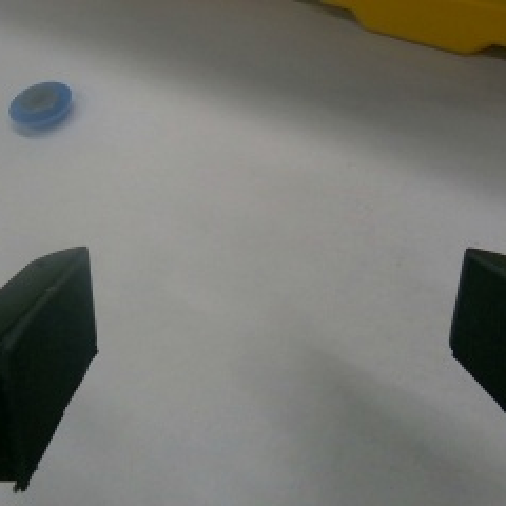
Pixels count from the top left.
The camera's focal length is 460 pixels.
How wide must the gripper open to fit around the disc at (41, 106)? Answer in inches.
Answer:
1.2 inches.
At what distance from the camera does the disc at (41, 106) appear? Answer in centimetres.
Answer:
21.0 centimetres.
